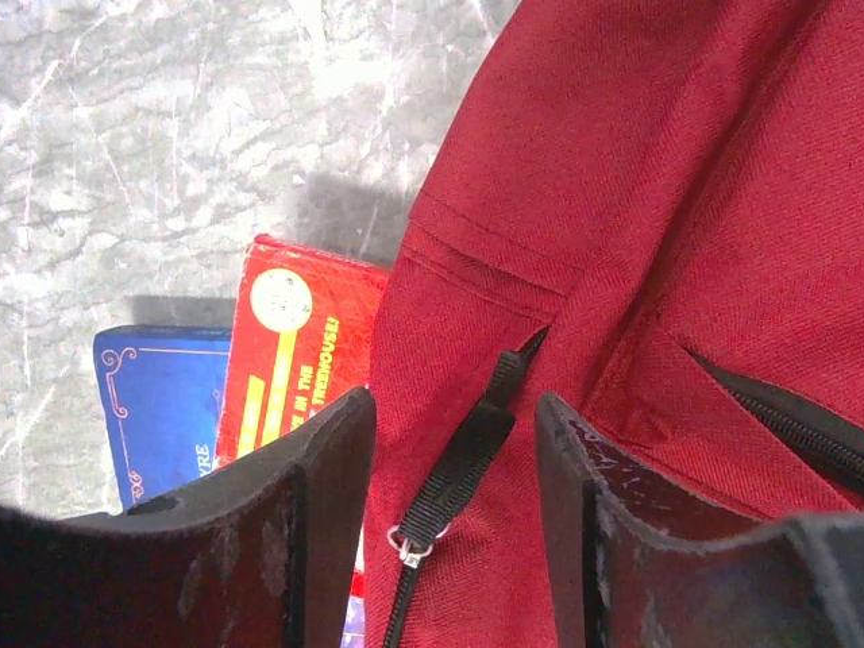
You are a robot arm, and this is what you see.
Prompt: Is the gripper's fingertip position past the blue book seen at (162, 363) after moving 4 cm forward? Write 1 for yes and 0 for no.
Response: 0

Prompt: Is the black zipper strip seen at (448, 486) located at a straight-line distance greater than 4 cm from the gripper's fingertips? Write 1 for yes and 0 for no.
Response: 0

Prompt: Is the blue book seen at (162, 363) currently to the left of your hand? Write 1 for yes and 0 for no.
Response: 1

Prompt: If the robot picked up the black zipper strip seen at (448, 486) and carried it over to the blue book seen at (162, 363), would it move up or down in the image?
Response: up

